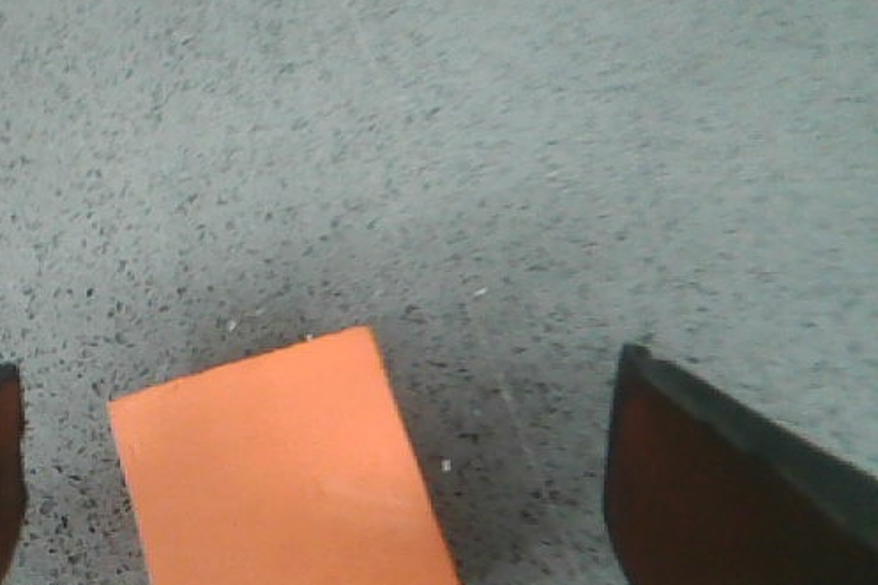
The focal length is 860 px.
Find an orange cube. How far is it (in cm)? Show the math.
Location: (299, 557)
Edges: (148, 557), (421, 477)
Size in the image = √((421 - 148)² + (557 - 477)²) = 284 px
Real size ≈ 5.7 cm
Distance from the camera = focal length × real size / size in the image = 860 × 5.7 / 284 = 17.3 cm
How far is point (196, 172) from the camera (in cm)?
27.5
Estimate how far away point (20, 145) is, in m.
0.274
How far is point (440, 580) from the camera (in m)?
0.171
